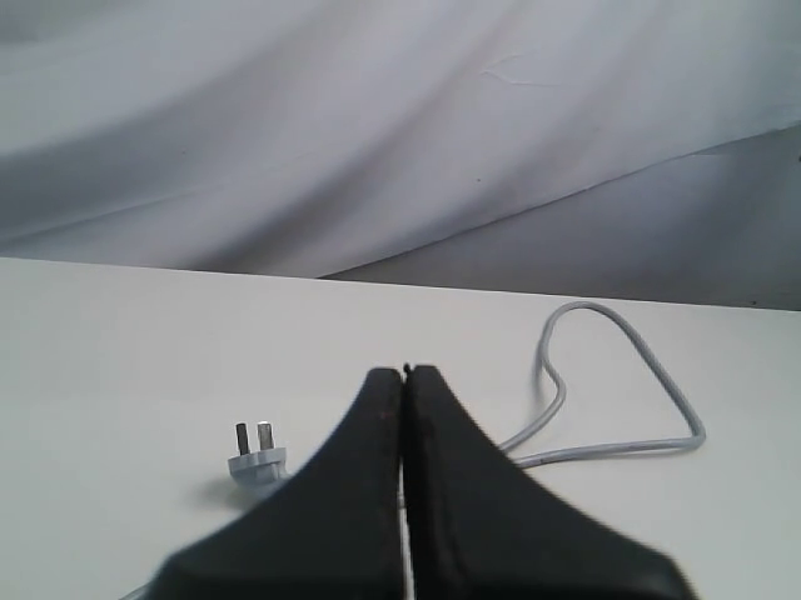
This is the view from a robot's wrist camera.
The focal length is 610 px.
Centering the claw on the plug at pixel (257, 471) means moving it 8.9 centimetres left and 17.9 centimetres down.
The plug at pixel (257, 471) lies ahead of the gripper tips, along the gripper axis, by 21.6 centimetres.
